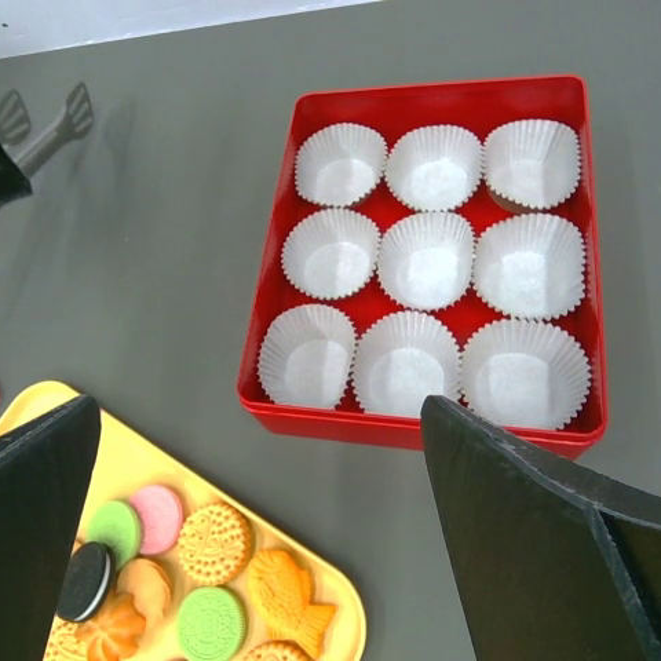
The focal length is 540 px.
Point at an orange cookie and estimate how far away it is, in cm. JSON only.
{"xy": [215, 533], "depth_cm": 33.6}
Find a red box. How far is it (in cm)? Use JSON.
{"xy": [479, 106], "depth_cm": 39.6}
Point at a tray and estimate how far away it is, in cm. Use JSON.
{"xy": [130, 462], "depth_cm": 38.4}
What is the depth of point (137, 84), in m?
0.564
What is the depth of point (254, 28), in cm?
55.5
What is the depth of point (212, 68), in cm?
54.3
